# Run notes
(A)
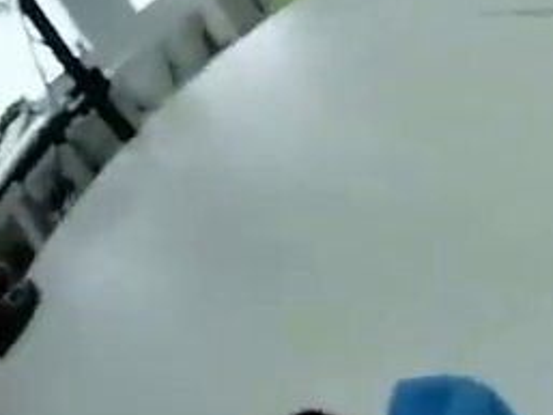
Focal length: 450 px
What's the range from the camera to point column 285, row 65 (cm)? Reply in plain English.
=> The camera is 49.7 cm from point column 285, row 65.
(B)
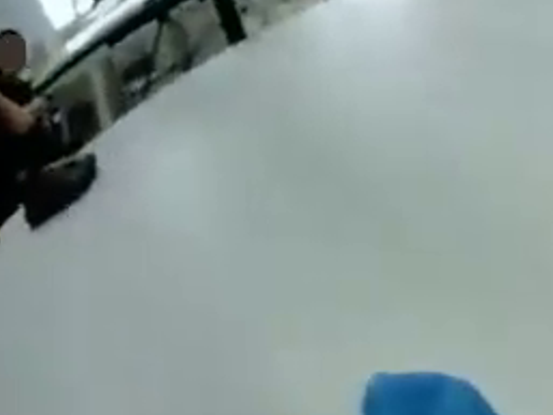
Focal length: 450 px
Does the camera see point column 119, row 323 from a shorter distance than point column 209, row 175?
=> yes
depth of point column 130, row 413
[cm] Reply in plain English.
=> 19.6 cm or so.
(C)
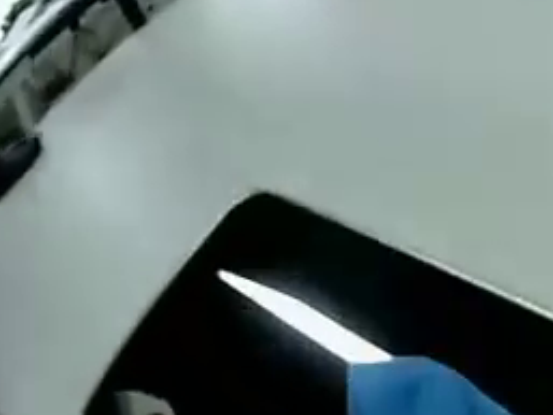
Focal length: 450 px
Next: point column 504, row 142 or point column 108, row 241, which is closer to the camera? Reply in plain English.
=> It's point column 504, row 142.
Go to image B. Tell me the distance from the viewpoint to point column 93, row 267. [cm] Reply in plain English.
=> The camera is 30.8 cm from point column 93, row 267.
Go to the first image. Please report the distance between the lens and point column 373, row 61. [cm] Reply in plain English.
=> Estimated at 38.4 cm.
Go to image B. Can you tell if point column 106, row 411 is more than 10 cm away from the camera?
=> yes
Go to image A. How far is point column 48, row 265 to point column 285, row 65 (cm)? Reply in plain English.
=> About 35.3 cm apart.
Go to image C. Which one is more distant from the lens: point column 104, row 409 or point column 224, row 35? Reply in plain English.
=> point column 224, row 35
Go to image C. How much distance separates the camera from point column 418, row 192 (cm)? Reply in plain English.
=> Somewhere near 19.6 cm.
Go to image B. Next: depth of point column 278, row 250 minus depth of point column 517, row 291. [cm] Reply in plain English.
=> Point column 278, row 250 is farther by 7.4 cm.
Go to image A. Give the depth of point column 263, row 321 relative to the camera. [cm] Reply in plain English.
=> Point column 263, row 321 sits about 22.0 cm away.
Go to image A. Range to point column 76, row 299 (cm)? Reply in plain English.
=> Around 38.1 cm.
